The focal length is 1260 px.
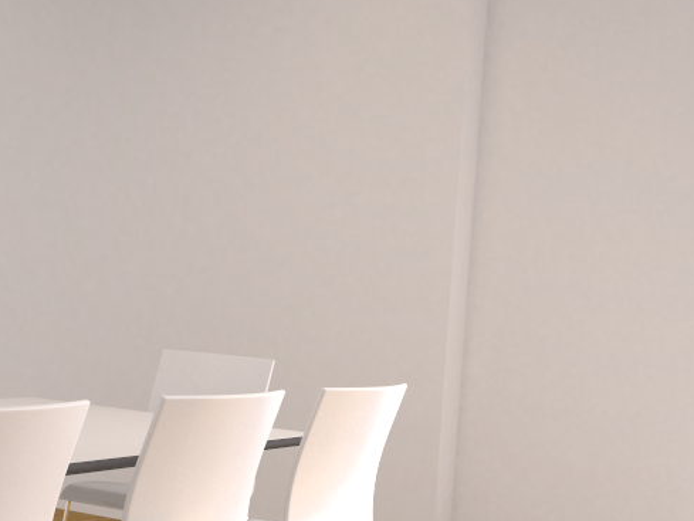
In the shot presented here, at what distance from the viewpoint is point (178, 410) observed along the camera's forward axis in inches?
101

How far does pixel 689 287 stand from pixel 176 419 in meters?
3.05

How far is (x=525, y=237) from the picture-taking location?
5415 mm

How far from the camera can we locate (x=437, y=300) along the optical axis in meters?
5.39

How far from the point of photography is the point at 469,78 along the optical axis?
543 cm

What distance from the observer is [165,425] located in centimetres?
255

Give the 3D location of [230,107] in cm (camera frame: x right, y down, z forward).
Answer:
(-55, -72, 596)

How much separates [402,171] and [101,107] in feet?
5.68

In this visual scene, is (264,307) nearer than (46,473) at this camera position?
No

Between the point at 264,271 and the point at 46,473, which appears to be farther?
the point at 264,271

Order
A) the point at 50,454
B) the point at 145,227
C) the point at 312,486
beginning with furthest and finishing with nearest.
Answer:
the point at 145,227 > the point at 312,486 > the point at 50,454

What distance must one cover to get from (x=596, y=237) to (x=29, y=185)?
2991mm

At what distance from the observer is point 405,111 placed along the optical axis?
18.1 feet

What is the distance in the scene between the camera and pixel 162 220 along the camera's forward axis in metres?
6.11

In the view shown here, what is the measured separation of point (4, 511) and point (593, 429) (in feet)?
11.3

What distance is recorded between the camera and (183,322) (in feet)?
19.7

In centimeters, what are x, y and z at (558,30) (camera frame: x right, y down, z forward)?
(89, -97, 541)

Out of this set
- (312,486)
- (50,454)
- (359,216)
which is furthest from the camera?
(359,216)

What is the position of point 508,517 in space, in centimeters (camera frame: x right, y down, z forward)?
(69, 110, 537)

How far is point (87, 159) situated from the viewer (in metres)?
6.36

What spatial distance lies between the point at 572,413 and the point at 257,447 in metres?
2.64

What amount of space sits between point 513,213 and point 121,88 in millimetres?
2118

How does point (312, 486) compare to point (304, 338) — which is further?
point (304, 338)
